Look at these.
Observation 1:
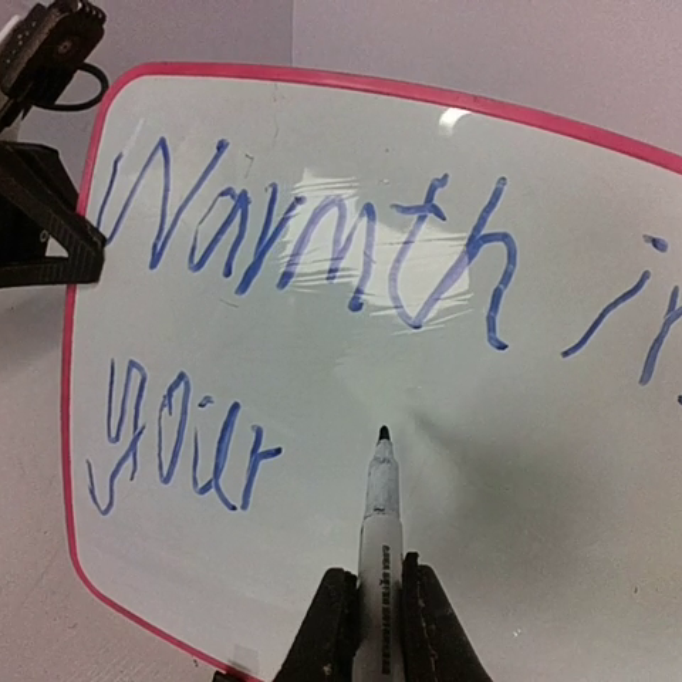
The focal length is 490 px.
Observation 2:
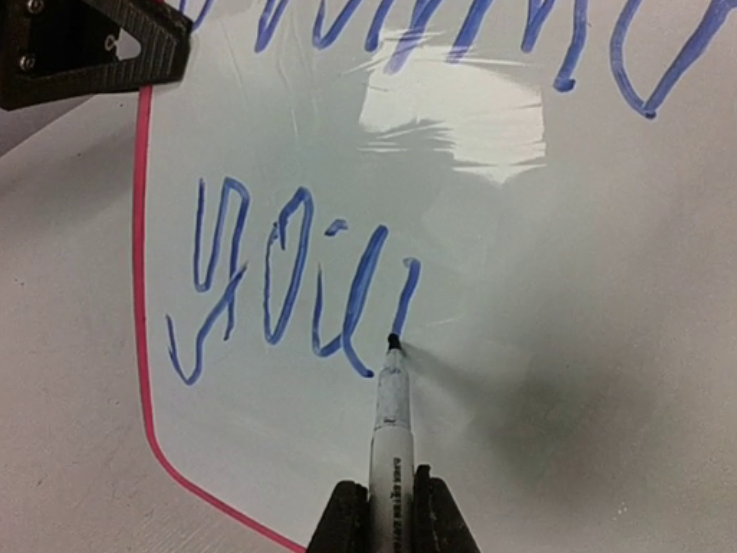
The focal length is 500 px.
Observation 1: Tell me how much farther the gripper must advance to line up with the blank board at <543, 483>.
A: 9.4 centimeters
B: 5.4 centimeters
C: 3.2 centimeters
B
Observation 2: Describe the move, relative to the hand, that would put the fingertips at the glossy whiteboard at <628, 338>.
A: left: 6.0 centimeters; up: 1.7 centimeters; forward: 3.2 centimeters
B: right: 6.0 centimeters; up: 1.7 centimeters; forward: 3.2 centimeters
B
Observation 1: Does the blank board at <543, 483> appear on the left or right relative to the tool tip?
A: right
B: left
A
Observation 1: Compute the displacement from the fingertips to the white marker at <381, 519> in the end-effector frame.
left: 0.1 centimeters; up: 0.4 centimeters; forward: 1.7 centimeters
